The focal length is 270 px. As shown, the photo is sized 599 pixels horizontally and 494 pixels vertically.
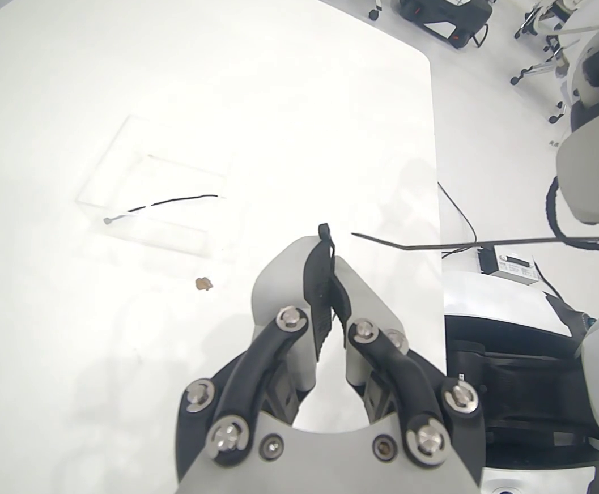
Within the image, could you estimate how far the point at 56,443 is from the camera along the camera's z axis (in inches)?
6.69

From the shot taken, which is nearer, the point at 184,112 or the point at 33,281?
the point at 33,281

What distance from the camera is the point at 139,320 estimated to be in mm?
213

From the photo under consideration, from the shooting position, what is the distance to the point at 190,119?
305 mm

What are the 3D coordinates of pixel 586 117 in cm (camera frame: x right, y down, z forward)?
(12.1, -5.6, 9.7)

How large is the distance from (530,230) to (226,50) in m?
1.77

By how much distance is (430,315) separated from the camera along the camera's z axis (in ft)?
0.90

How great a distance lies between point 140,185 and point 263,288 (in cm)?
21.4

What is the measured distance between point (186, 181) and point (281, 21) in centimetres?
33.9

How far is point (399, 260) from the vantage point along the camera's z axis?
0.961 ft

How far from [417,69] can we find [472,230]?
1054 mm

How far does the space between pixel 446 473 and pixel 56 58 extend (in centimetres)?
45.5

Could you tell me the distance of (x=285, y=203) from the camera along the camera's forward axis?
29.0 cm

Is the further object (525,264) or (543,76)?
(543,76)

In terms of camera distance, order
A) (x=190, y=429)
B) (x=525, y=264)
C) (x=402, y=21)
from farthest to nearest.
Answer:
(x=402, y=21) → (x=525, y=264) → (x=190, y=429)

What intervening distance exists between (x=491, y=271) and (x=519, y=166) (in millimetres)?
1039

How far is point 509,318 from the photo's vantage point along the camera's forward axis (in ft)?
1.97

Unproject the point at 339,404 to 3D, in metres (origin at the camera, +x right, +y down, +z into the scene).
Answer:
(0.034, 0.133, 0.220)

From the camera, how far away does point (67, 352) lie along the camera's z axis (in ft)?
0.64

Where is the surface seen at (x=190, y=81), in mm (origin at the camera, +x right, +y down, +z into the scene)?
(-128, -194, 328)

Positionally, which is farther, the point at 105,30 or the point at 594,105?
the point at 105,30

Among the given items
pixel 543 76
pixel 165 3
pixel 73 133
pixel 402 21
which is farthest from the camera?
pixel 543 76

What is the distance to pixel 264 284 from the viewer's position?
10.9 centimetres
